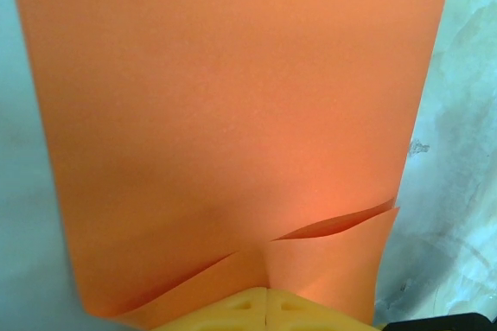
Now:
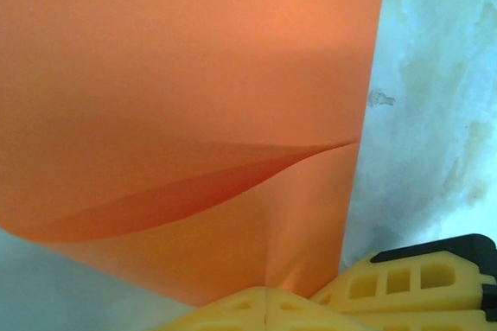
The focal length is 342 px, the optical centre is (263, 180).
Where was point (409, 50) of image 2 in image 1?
[445, 101]
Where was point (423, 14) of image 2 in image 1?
[459, 66]
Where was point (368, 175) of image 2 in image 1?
[402, 217]
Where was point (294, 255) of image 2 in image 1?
[335, 300]
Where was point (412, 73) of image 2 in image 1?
[446, 121]
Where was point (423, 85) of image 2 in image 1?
[454, 129]
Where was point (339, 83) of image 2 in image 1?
[383, 143]
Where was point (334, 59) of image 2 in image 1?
[381, 122]
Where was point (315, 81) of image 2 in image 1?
[363, 145]
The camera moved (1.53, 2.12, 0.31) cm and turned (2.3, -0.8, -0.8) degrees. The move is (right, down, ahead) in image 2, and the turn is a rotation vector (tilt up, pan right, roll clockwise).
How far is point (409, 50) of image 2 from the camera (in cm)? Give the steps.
Same point in image 1: (445, 101)
Lens distortion: small
With the camera's turn undone = (445, 101) rotated by (-2.3, 0.8, 0.8) degrees = (451, 117)
Disparity in y = 117 - 50 = 67 px
Pixels from centre = 117 - 180 = -63 px
Depth = (focal length * move down - pixels from centre * move ahead) / disparity = (342 * 2.12 - (-63) * 0.31) / 67 = (725.04 - (-19.53)) / 67 = 744.57 / 67 = 11.1 cm
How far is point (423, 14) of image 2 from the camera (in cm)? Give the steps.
Same point in image 1: (459, 66)
Lens distortion: small
With the camera's turn undone = (459, 66) rotated by (-2.3, 0.8, 0.8) degrees = (464, 83)
Disparity in y = 83 - 14 = 69 px
Pixels from centre = 83 - 180 = -97 px
Depth = (focal length * move down - pixels from centre * move ahead) / disparity = (342 * 2.12 - (-97) * 0.31) / 69 = (725.04 - (-30.07)) / 69 = 755.11 / 69 = 10.9 cm
